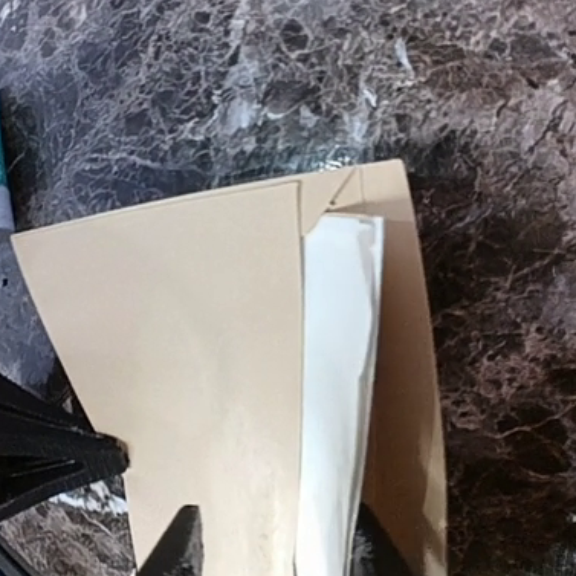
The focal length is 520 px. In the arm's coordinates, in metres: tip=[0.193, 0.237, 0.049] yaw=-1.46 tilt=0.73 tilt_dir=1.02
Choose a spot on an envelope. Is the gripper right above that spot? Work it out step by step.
Envelope: pixel (168, 301)
Where the gripper would land: (341, 478)
Error right in the picture ≈ -0.061 m
Error up in the picture ≈ 0.039 m
Picture right, in the arm's axes = (cos(yaw), sin(yaw)) = (cos(-1.46), sin(-1.46)) = (0.111, -0.994)
Picture up, in the arm's axes = (-sin(yaw), cos(yaw)) = (0.994, 0.111)
Move = error right × picture right + error up × picture up = -0.061 × (0.111, -0.994) + 0.039 × (0.994, 0.111) = (0.032, 0.065) m
New position = tip + move = (0.193, 0.237) + (0.032, 0.065) = (0.225, 0.302) m
Distance to move = √(0.032² + 0.065²) = 0.072 m
Lined up (within 0.02 m)? 0.072 ≥ 0.02, so no
